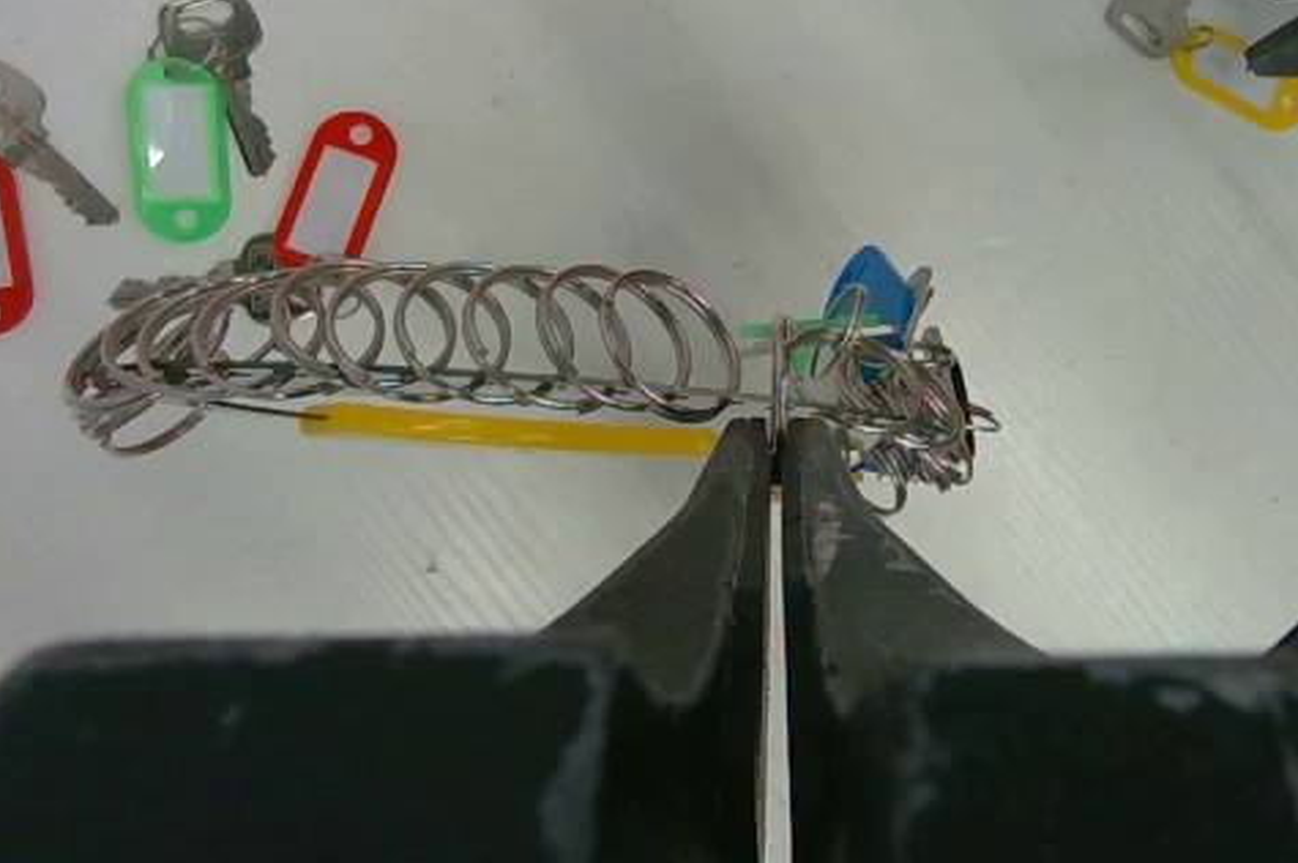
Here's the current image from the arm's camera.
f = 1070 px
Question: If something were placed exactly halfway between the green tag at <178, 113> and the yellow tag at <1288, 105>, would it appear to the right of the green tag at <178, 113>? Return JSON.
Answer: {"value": "yes"}

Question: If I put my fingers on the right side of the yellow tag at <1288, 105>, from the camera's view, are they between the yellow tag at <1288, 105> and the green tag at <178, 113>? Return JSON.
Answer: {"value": "no"}

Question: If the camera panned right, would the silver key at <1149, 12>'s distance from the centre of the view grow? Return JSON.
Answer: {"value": "no"}

